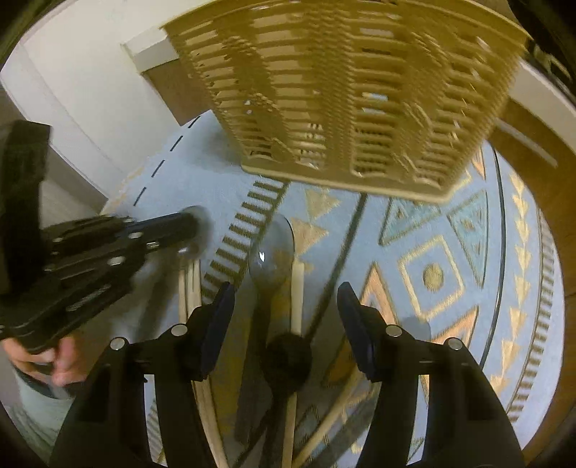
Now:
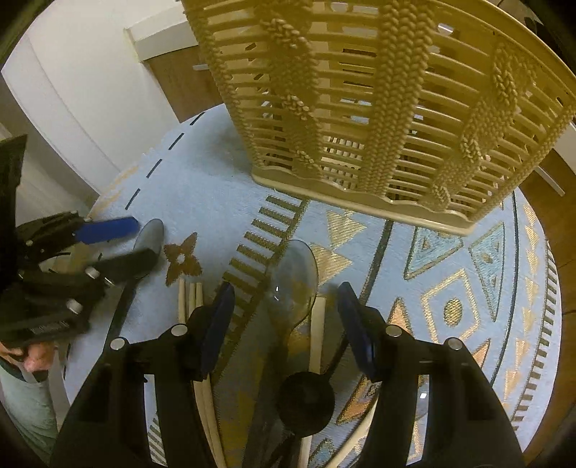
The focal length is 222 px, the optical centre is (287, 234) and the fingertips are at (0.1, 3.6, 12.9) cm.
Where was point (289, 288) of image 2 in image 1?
[271, 256]
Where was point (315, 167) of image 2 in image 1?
[288, 151]
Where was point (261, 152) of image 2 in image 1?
[244, 143]
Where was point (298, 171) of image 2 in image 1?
[276, 156]
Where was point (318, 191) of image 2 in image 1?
[296, 173]
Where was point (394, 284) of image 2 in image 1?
[369, 250]
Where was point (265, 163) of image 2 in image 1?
[249, 153]
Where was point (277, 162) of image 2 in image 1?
[258, 151]
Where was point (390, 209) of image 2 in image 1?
[362, 183]
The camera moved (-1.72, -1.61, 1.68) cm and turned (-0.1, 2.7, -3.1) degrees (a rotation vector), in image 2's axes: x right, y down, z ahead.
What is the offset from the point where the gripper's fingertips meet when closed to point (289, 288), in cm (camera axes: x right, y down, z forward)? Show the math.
Match in image 1: (271, 256)
Lens distortion: small
Without the rotation = (271, 256) rotated by (0.1, -2.7, 3.1) degrees = (259, 255)
Shift in y = 255 - 288 = -33 px
Pixels from centre = 255 - 234 = 21 px
Depth = (focal length * move down - pixels from centre * move ahead) / shift = (222 * (-1.61) - 21 * 1.68) / (-33) = (-357.42 - 35.28) / (-33) = -392.7 / (-33) = 11.9 cm
Right of the camera = (x - centre x) * depth / focal length = (289 - 287) * 11.9 / 222 = 0.1 cm
Down from the camera = (y - centre y) * depth / focal length = (288 - 234) * 11.9 / 222 = 2.9 cm
From the fingertips = (right, down, depth) - fingertips = (0.1, 2.9, 11.9) - (0.1, 3.6, 12.9) = (0.0, -0.7, -1.0) cm
Between the fingers? yes
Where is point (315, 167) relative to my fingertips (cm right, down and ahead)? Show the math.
Match in image 1: (288, 151)
Lens distortion: small
Without the rotation = (288, 151) rotated by (0.1, -2.7, 3.1) degrees = (282, 150)
Shift in x = 282 - 315 = -33 px
Pixels from centre = 282 - 287 = -5 px
Depth = (focal length * move right - pixels from centre * move ahead) / shift = (222 * (-1.72) - (-5) * 1.68) / (-33) = (-381.84 - (-8.4)) / (-33) = -373.44 / (-33) = 11.3 cm
Right of the camera = (x - centre x) * depth / focal length = (315 - 287) * 11.3 / 222 = 1.4 cm
Down from the camera = (y - centre y) * depth / focal length = (167 - 234) * 11.3 / 222 = -3.4 cm
From the fingertips = (right, down, depth) - fingertips = (1.4, -3.4, 11.3) - (0.1, 3.6, 12.9) = (1.3, -7.0, -1.6) cm
Between the fingers? no
